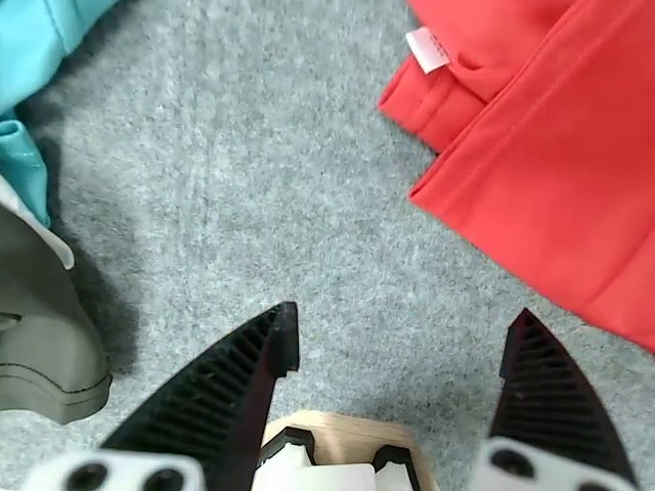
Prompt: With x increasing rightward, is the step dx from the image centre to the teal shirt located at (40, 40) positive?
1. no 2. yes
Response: 1

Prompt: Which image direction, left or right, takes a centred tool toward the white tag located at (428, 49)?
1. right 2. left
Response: 1

